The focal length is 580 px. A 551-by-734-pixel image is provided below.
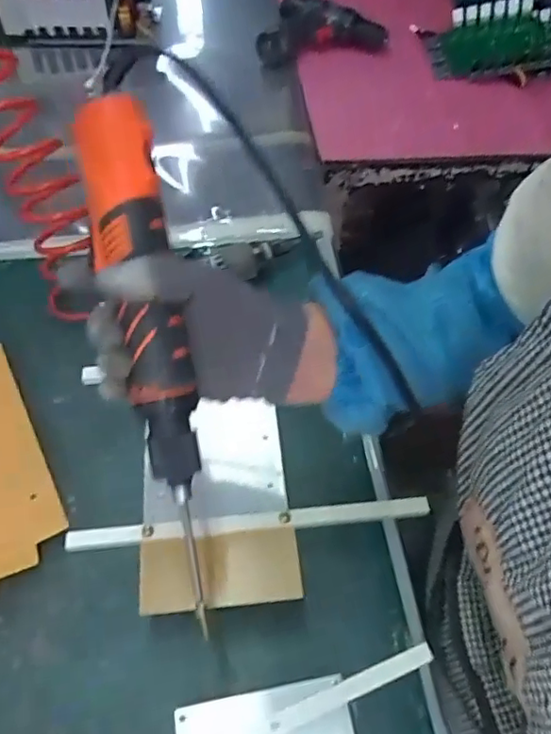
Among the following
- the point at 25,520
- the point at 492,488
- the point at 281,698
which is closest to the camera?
the point at 492,488

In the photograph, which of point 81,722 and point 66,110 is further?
point 66,110

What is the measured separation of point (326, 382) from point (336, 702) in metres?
0.219

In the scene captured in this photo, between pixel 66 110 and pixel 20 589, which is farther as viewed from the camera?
pixel 66 110

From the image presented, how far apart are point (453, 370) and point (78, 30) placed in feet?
2.985

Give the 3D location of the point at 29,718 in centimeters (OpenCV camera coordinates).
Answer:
(-18.6, 26.6, 44.1)

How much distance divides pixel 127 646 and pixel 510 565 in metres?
0.332

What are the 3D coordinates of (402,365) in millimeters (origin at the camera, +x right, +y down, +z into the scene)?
(87, -1, 398)

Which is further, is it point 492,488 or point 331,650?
point 331,650

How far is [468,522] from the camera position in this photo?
1.089ft

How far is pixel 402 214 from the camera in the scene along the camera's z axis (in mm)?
1165

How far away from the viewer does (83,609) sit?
487 mm

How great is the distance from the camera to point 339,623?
19.05 inches

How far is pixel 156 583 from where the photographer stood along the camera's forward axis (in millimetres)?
446

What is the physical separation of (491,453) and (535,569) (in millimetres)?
66

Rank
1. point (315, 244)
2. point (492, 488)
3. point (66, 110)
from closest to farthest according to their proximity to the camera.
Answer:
point (492, 488), point (315, 244), point (66, 110)

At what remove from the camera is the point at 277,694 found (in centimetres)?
40.9

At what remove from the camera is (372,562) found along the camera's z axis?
0.494m

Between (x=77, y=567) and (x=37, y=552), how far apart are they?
0.036m

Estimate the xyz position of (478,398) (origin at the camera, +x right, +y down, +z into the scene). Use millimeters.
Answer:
(115, 18, 329)

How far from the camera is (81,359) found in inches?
23.76

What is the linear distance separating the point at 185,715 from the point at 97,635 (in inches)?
4.57

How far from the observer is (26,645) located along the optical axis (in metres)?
0.471
